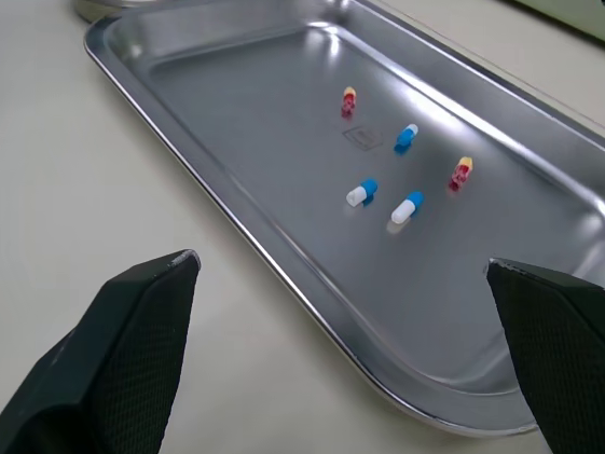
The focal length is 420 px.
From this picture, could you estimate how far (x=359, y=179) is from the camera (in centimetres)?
22.1

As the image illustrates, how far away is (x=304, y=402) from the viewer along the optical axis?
13.7cm

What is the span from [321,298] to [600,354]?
0.090 metres

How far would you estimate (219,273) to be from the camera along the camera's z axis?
0.168 m

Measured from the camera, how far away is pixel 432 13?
395 mm

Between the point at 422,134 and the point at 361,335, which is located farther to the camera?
the point at 422,134

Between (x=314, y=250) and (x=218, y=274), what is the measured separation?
0.043 metres

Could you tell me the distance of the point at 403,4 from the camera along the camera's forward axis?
0.398 meters

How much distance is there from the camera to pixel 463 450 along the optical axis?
0.427 ft

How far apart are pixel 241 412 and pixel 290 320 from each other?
0.124ft

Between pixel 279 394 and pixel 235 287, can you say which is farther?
pixel 235 287

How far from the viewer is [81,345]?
0.062 meters

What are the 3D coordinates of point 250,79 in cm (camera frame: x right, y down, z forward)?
(-3.4, -9.5, 27.4)

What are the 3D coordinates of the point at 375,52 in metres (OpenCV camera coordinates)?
(0.055, -0.133, 0.319)

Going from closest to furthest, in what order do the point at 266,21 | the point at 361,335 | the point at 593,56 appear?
the point at 361,335 < the point at 266,21 < the point at 593,56

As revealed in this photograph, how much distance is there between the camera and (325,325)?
135 mm

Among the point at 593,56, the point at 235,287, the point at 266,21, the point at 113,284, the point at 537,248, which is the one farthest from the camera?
the point at 593,56

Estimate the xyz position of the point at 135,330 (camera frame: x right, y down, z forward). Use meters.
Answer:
(-0.027, 0.017, 0.067)

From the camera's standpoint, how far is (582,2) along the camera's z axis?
0.380 m

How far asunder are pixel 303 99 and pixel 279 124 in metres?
0.033

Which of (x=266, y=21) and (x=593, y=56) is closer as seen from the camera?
(x=266, y=21)

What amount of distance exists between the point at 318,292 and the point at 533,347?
76mm

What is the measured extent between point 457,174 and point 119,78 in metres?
0.185
